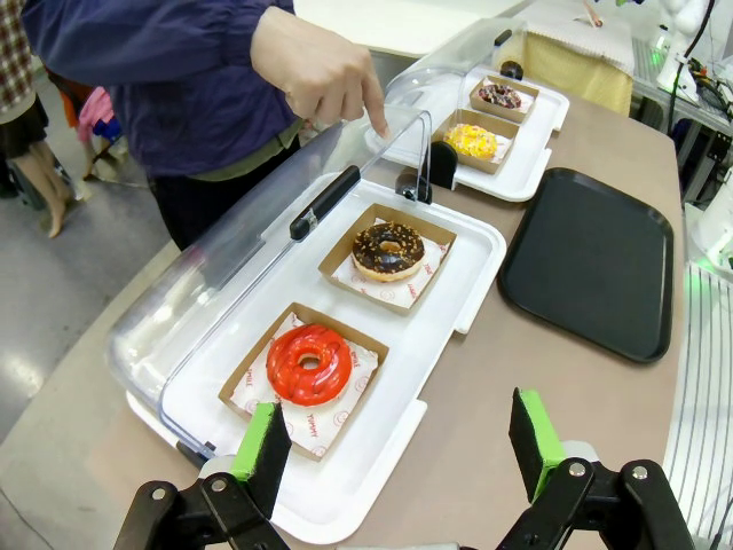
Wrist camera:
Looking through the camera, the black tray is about 55.6 cm away.
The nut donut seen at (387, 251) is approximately 9.2 cm in width.
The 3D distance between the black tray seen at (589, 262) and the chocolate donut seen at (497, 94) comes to 43.9 cm.
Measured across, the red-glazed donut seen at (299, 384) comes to 8.9 cm.
